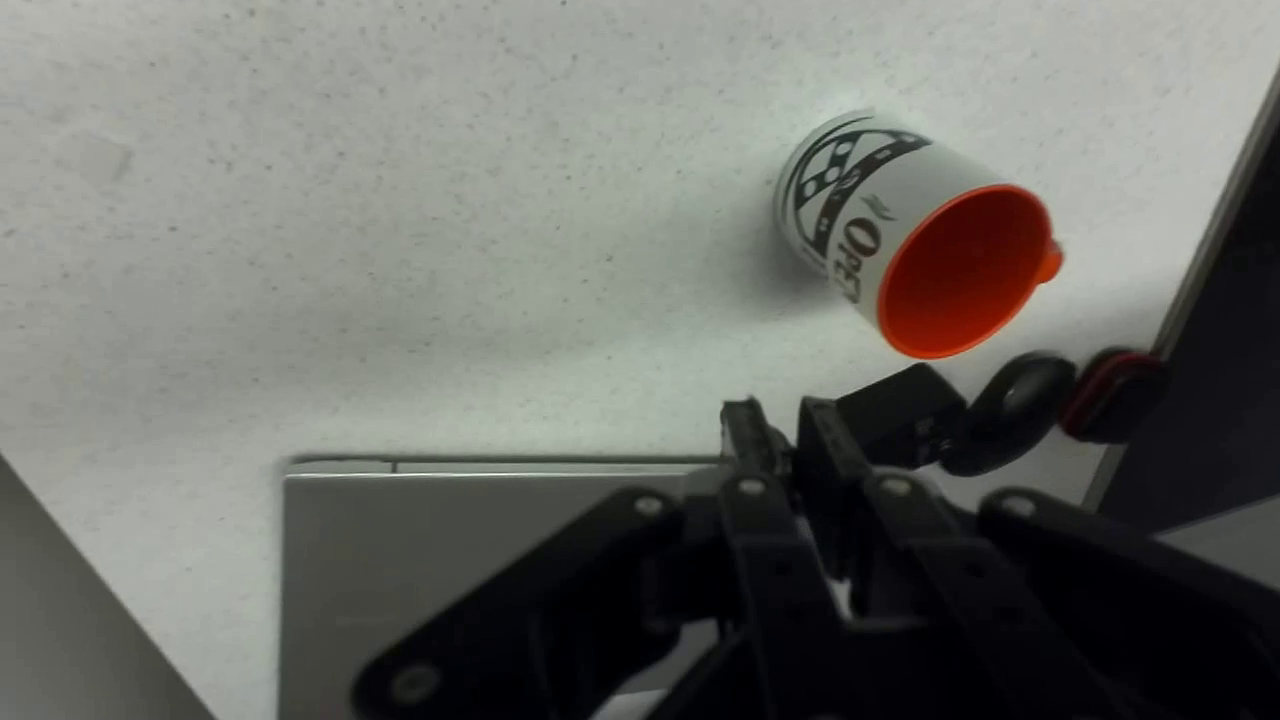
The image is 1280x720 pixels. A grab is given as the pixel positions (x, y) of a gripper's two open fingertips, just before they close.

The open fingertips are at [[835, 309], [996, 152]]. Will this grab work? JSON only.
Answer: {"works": true}

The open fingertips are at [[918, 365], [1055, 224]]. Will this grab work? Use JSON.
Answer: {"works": false, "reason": "slips"}

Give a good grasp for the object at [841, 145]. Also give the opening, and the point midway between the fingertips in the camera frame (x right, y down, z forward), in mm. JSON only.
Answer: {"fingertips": [[866, 333], [1013, 171]], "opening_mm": 90, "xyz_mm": [129, -47, 323]}

